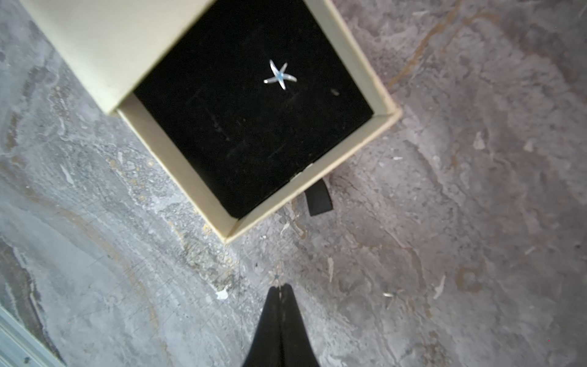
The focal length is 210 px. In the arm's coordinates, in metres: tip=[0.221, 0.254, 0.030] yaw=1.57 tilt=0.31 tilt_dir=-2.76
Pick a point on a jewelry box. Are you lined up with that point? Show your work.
Jewelry box: at (95, 47)
Where the gripper would land: (287, 272)
Gap right in the picture ≈ -0.059 m
Gap up in the picture ≈ 0.095 m
Picture right, in the arm's axes = (cos(yaw), sin(yaw)) = (cos(1.57), sin(1.57)) = (0.001, 1.000)
Picture up, in the arm's axes = (-sin(yaw), cos(yaw)) = (-1.000, 0.001)
Move = gap right * picture right + gap up * picture up = -0.059 * (0.001, 1.000) + 0.095 * (-1.000, 0.001) = (-0.095, -0.059) m
Target = tip + move = (0.221, 0.254) + (-0.095, -0.059) = (0.126, 0.195) m
Distance to move = sqrt((-0.095)^2 + (-0.059)^2) = 0.112 m
Lined up (within 0.02 m)? 0.112 >= 0.02, so no
